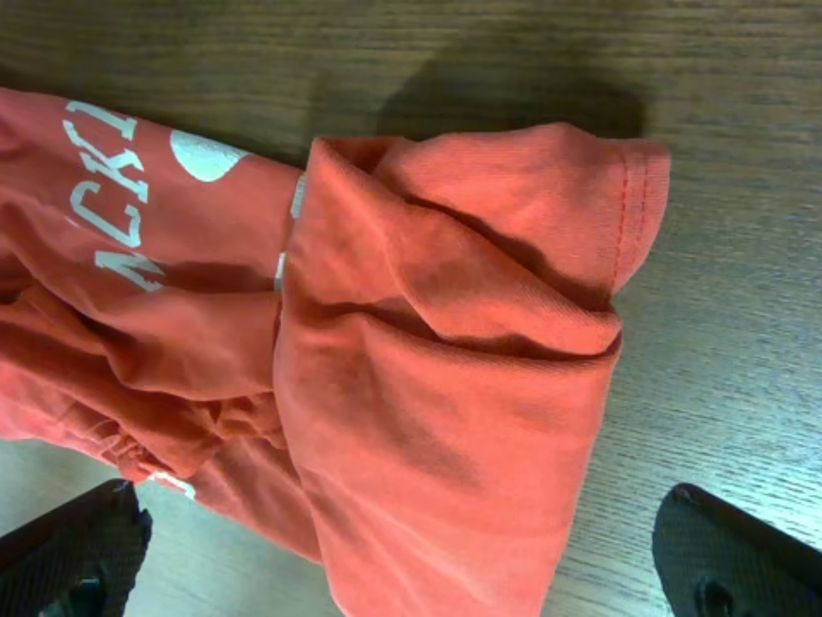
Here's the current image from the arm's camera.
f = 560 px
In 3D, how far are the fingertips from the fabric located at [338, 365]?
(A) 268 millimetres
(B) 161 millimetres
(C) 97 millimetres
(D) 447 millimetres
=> C
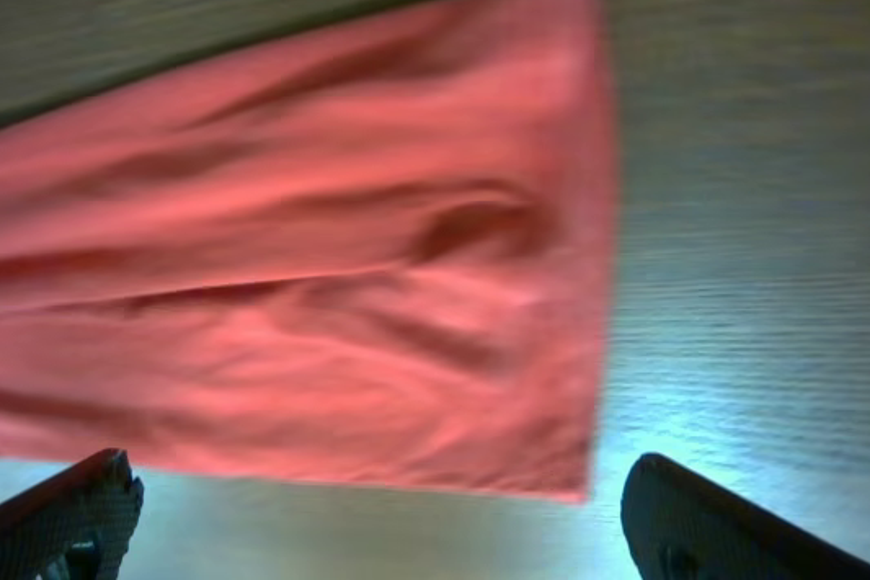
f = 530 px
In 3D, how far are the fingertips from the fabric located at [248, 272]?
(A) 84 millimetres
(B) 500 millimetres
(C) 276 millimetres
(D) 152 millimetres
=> D
